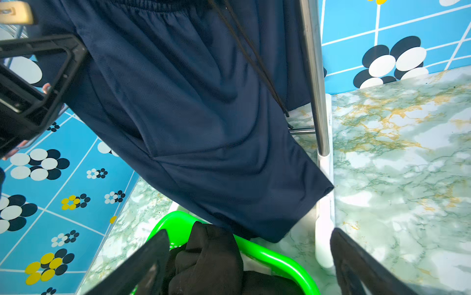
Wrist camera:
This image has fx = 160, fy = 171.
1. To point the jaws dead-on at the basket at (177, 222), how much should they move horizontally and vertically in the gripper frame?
16.4 centimetres left, 24.5 centimetres down
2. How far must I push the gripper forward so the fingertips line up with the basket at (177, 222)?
roughly 21.0 centimetres
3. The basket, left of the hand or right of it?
left
